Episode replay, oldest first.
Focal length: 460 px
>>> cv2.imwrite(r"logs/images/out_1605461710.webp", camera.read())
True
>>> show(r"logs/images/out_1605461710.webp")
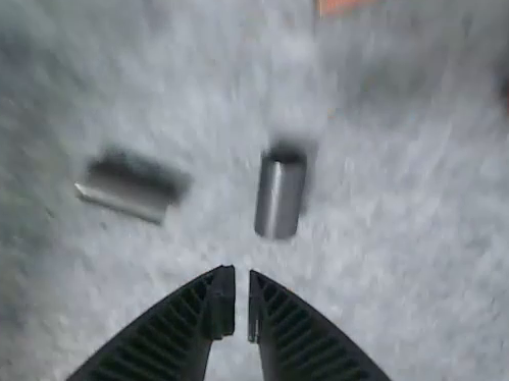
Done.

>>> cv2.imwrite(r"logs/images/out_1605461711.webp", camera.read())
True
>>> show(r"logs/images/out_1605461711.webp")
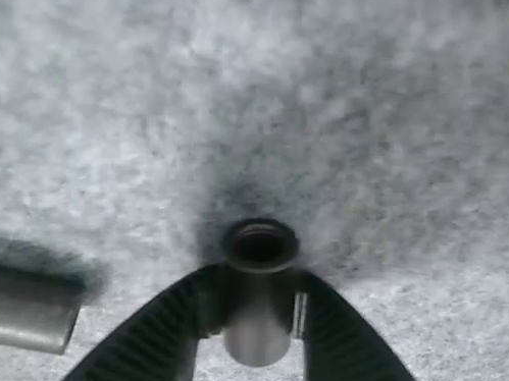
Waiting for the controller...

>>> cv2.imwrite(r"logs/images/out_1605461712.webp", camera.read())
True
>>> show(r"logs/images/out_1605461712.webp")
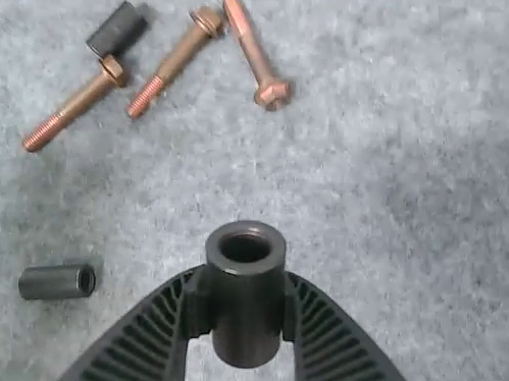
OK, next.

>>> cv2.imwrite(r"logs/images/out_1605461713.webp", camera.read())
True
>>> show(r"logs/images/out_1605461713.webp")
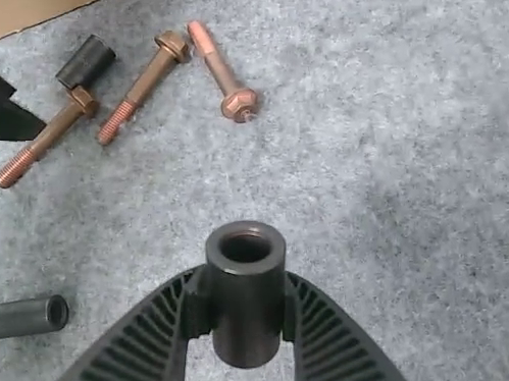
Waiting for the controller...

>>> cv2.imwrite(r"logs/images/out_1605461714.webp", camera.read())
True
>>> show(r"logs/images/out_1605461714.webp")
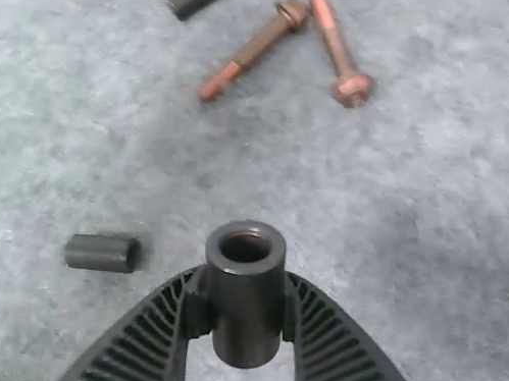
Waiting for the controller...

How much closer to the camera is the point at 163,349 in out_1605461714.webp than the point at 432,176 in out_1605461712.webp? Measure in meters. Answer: 0.138 m
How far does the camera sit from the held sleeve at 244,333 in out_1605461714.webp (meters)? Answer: roughly 0.115 m
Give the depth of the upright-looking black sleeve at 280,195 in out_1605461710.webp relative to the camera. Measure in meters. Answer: roughly 0.175 m
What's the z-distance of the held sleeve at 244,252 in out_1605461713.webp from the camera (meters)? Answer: roughly 0.122 m
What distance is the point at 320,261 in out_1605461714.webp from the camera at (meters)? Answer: roughly 0.220 m
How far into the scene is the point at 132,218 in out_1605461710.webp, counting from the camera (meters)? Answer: roughly 0.199 m
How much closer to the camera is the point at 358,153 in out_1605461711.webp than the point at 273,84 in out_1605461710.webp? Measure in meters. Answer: 0.073 m
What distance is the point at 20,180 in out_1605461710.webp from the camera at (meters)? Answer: roughly 0.192 m
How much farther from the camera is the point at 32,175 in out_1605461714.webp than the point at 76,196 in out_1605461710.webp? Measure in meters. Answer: 0.080 m
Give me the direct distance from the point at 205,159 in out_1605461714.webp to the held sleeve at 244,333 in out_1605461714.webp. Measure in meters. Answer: roughly 0.149 m
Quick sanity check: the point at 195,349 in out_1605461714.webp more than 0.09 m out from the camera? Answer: yes
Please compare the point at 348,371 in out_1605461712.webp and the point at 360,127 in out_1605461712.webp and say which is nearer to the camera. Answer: the point at 348,371 in out_1605461712.webp
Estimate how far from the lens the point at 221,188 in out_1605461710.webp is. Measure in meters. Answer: roughly 0.191 m
